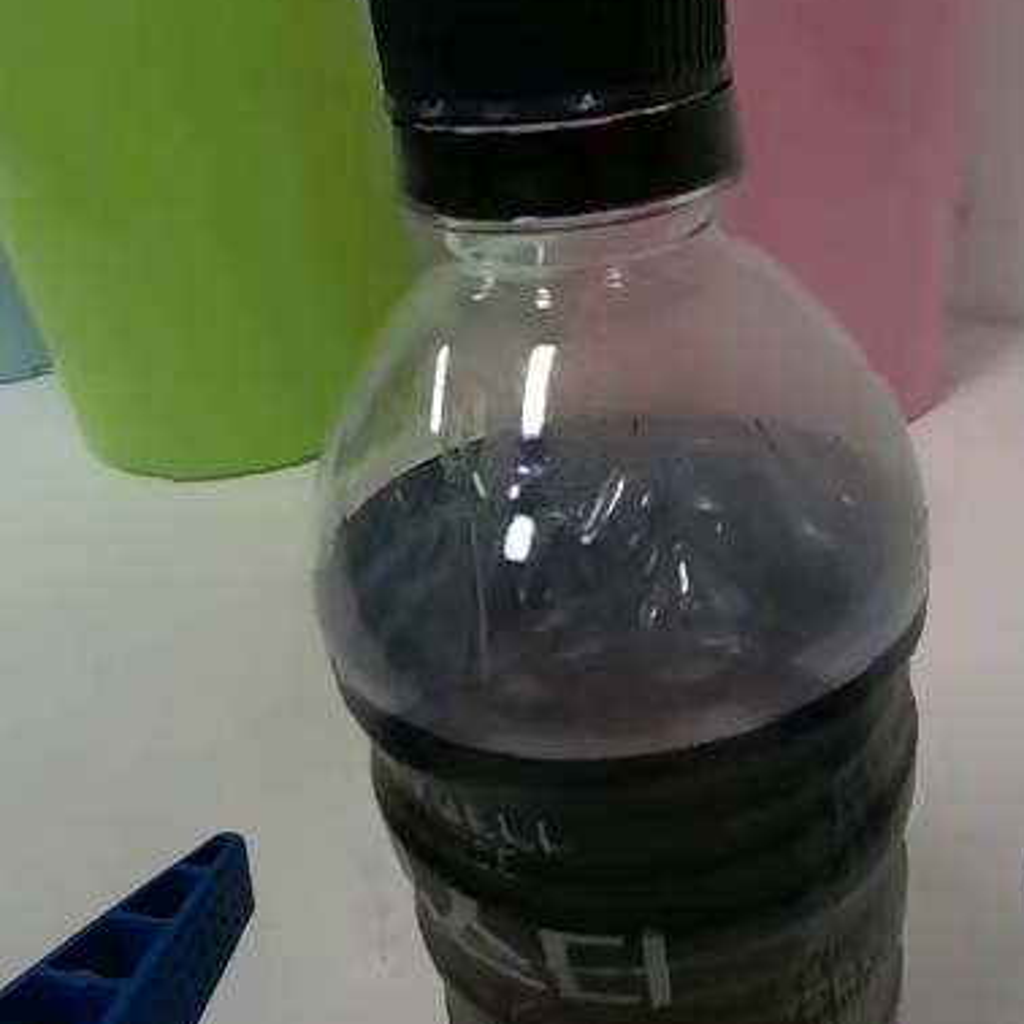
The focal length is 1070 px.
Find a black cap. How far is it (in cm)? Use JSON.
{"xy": [553, 14], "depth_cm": 8.0}
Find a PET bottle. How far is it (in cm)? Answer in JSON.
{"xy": [627, 627], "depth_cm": 9.4}
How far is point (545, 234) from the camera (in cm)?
8.9
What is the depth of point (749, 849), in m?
0.104
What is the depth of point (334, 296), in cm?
38.5
